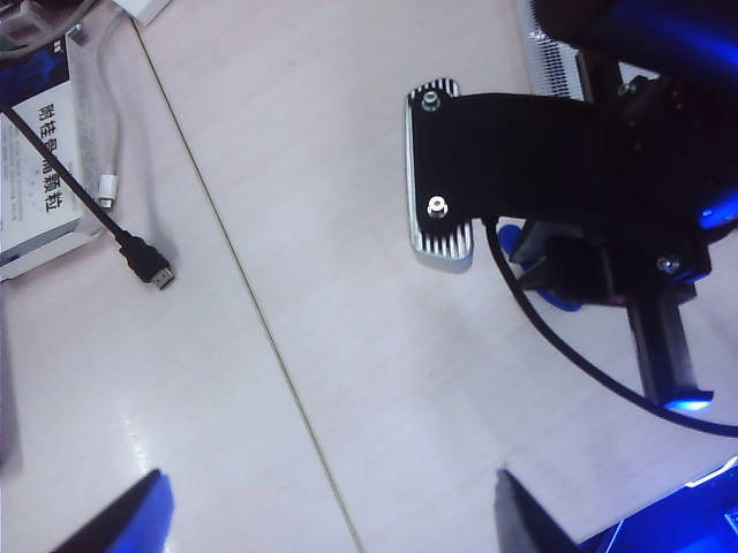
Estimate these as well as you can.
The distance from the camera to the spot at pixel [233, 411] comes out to 12 inches.
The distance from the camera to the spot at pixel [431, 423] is 11 inches.
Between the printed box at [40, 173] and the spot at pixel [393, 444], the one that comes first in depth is the spot at pixel [393, 444].
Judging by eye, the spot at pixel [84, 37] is 18 inches from the camera.
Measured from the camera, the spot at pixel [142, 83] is 16 inches away.
